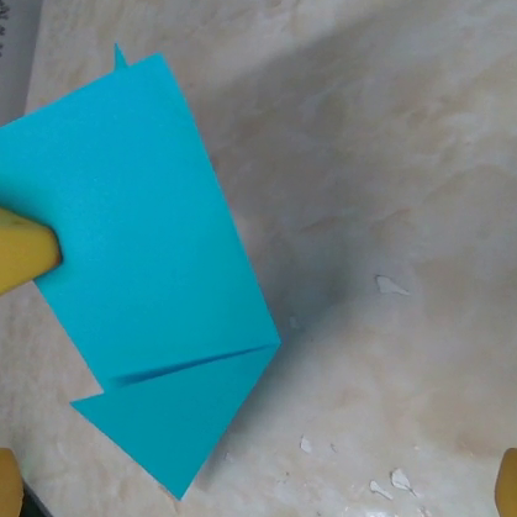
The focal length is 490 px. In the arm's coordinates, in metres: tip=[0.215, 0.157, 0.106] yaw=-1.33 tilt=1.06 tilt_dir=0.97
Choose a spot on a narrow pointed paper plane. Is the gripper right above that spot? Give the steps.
Narrow pointed paper plane: at (127, 243)
Going straight down, the gripper lands at: (490, 449)
Error right in the image ≈ -0.077 m
Error up in the image ≈ 0.070 m
Image right, in the arm's axes = (cos(yaw), sin(yaw)) = (cos(-1.33), sin(-1.33)) = (0.238, -0.971)
Image up, in the arm's axes = (-sin(yaw), cos(yaw)) = (0.971, 0.238)
Move = error right × image right + error up × image up = -0.077 × (0.238, -0.971) + 0.070 × (0.971, 0.238) = (0.050, 0.091) m
Target = tip + move = (0.215, 0.157) + (0.050, 0.091) = (0.265, 0.248) m
Length of the move = √(0.050² + 0.091²) = 0.104 m
Lined up (within 0.02 m)? 0.104 ≥ 0.02, so no
